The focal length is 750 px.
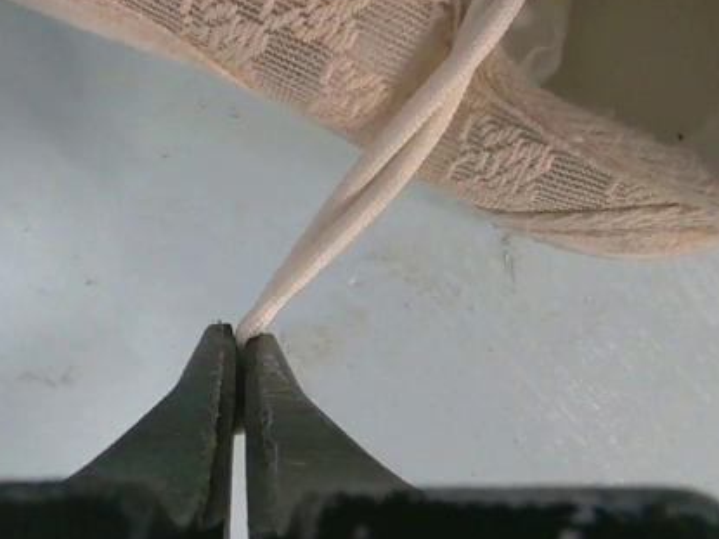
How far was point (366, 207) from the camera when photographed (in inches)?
5.04

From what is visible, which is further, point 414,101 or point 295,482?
point 414,101

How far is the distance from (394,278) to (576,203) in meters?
0.079

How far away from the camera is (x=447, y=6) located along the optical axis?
11.7cm

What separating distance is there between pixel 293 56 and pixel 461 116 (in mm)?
29

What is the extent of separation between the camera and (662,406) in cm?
22.7

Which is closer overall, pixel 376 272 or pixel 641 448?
pixel 376 272

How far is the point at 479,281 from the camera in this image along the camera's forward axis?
205mm

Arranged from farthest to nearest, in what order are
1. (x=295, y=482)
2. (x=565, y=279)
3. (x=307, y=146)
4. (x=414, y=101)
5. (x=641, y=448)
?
(x=641, y=448)
(x=565, y=279)
(x=307, y=146)
(x=414, y=101)
(x=295, y=482)

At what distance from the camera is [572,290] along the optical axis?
210mm

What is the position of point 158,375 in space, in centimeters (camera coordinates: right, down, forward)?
(-5.6, 2.9, 20.1)

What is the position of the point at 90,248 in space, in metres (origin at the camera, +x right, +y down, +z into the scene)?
(-0.070, -0.005, 0.186)

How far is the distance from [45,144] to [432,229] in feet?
0.330

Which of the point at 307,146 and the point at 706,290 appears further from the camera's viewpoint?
the point at 706,290

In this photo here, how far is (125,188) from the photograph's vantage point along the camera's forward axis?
182mm

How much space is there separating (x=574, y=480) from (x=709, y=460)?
40mm

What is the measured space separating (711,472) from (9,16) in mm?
232

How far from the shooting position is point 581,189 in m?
0.126

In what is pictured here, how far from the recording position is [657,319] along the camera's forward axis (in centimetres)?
21.7

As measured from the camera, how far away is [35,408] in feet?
0.654

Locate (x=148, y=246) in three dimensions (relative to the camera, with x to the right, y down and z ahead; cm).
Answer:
(-5.5, -0.6, 18.8)

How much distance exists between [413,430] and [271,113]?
0.325ft

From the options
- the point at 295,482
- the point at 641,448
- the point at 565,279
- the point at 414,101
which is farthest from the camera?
the point at 641,448
